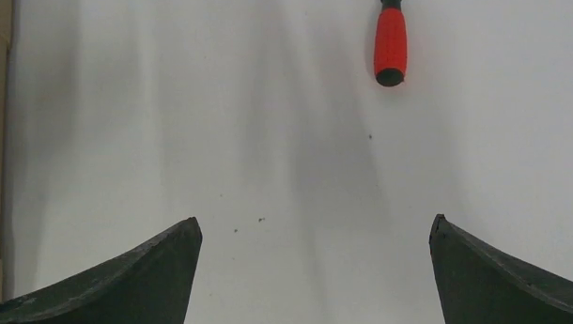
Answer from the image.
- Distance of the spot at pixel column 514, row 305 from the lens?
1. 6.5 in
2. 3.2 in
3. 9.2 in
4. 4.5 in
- 2
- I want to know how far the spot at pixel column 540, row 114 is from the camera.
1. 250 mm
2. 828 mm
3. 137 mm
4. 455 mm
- 1
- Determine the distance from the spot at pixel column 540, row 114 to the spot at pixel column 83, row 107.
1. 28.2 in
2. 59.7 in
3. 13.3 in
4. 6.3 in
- 3
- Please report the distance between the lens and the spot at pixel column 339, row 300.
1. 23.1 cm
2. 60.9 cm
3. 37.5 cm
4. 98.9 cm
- 1
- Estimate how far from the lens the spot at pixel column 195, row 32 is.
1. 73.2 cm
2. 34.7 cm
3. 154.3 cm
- 2
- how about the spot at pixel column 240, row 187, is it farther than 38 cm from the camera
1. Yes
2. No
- 2
